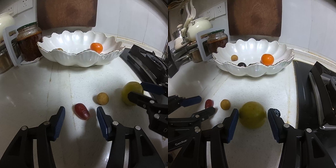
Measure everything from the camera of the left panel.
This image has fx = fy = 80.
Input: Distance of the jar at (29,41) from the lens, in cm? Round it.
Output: 19
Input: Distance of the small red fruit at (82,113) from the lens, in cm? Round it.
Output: 12
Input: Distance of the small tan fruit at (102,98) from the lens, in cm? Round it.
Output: 13
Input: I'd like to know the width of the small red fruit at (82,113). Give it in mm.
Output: 20
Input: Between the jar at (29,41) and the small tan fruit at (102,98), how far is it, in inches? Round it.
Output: 11
